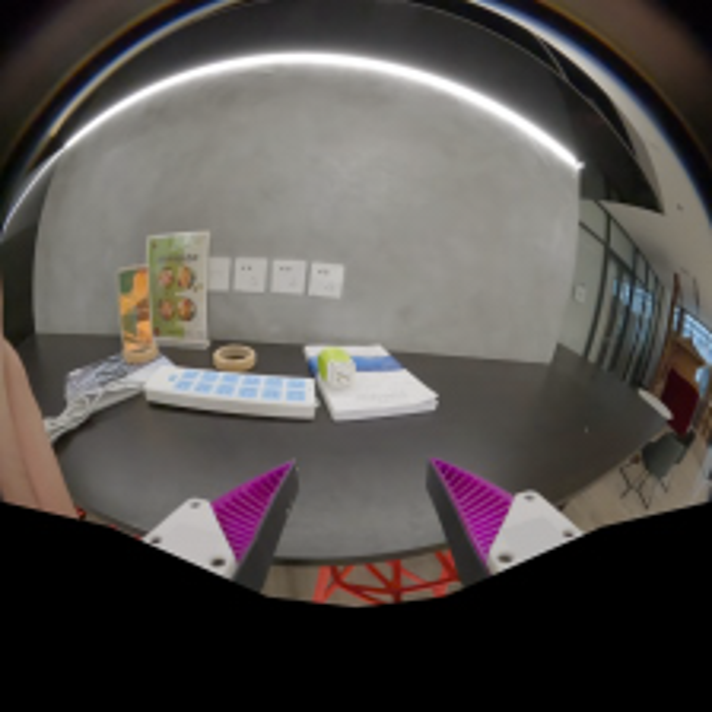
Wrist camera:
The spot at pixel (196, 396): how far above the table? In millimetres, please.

31

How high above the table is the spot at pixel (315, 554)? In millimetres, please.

0

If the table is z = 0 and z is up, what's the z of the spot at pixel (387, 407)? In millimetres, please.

18

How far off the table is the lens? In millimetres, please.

282

